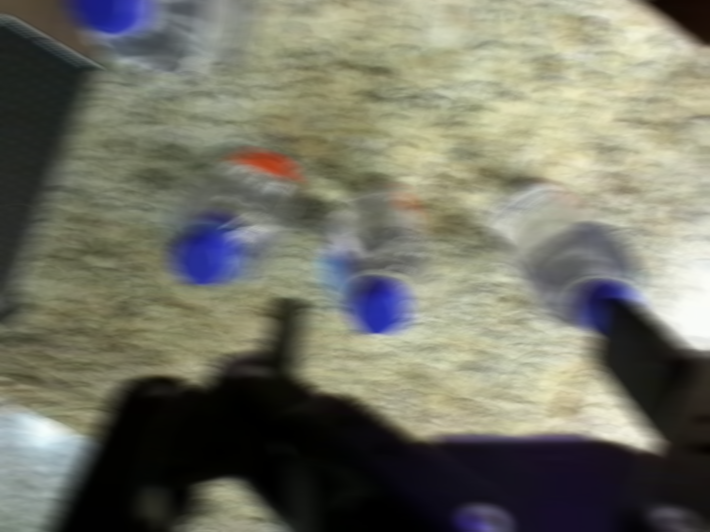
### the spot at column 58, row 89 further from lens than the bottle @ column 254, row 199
yes

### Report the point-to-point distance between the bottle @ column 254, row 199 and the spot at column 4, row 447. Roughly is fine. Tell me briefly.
Just about 30cm.

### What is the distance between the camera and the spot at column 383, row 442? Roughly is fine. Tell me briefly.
Maybe 9cm.

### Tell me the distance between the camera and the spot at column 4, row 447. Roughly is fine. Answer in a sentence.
That's 43cm.

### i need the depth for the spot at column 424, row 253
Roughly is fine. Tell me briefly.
34cm, roughly.

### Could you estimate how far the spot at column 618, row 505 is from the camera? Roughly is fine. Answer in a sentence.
The camera is 8cm from the spot at column 618, row 505.

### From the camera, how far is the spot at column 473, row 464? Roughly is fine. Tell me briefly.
Somewhere near 9cm.

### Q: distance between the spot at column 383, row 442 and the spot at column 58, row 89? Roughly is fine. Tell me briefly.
Close to 146cm.

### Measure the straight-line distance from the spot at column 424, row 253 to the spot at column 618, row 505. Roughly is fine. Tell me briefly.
About 26cm apart.

